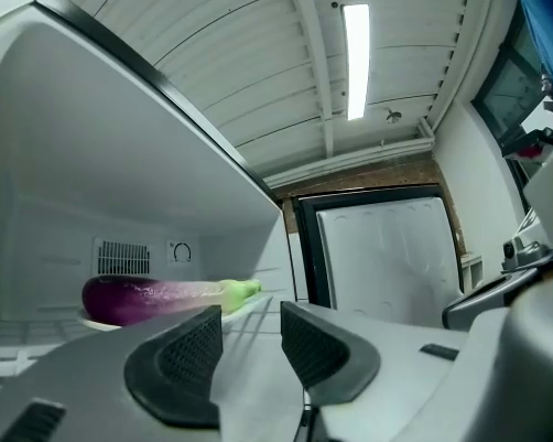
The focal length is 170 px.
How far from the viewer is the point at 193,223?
0.276 m

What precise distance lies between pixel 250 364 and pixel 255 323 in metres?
0.091

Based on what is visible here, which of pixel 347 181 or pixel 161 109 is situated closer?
pixel 161 109

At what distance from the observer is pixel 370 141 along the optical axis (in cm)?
263.7

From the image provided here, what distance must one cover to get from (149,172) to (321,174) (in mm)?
2987

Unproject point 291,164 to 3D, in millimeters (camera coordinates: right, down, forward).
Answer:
(290, -1042, 3066)

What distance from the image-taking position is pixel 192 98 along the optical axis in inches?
56.66

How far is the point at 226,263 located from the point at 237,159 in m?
0.234

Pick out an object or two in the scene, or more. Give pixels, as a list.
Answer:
- eggplant (153, 298)

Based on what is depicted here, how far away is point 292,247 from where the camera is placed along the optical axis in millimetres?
313

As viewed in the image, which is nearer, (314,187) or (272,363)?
(272,363)

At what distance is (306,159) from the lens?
9.719 feet

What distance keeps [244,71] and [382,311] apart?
1.980 metres

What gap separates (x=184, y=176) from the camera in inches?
5.90

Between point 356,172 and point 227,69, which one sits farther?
point 356,172

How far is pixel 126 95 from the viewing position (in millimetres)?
59

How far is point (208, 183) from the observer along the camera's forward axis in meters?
0.172

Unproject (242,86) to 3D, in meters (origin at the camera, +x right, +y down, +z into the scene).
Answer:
(-0.303, -1.412, 1.468)
